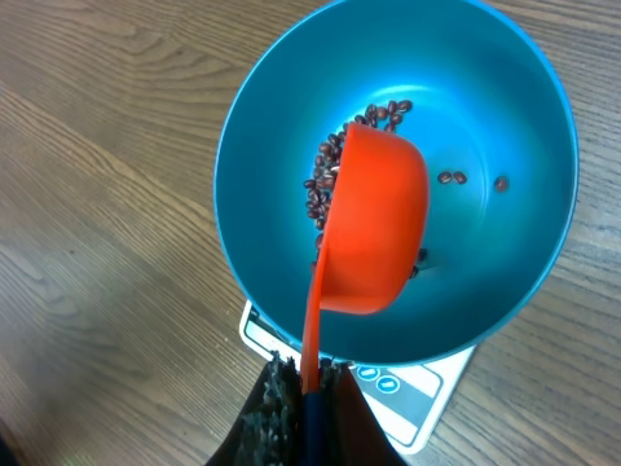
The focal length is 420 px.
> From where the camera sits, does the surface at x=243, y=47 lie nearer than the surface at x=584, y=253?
No.
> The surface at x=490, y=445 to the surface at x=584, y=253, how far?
Looks like 5.0 in.
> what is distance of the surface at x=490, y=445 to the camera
That's 9.9 in.
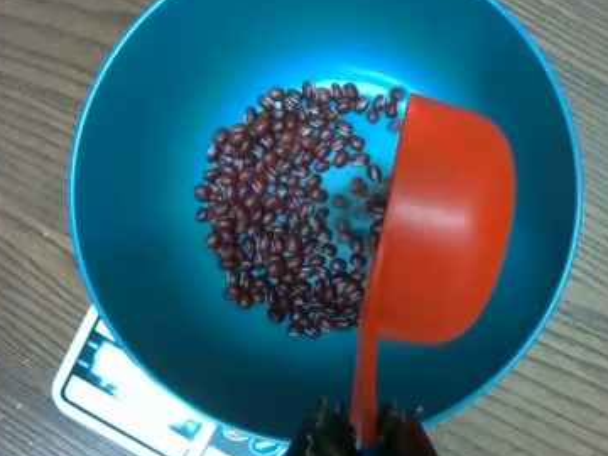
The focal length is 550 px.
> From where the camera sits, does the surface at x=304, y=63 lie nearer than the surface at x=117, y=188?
No.
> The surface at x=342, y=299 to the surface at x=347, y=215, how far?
Looks like 1.4 in.
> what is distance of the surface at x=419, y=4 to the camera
That's 7.7 in.
